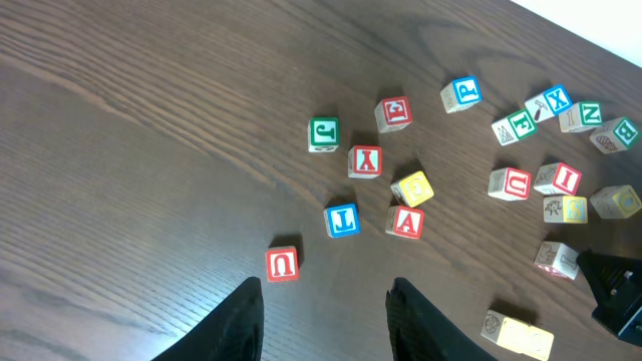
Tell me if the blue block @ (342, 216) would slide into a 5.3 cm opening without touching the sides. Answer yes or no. yes
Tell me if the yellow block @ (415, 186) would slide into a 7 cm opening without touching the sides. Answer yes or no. yes
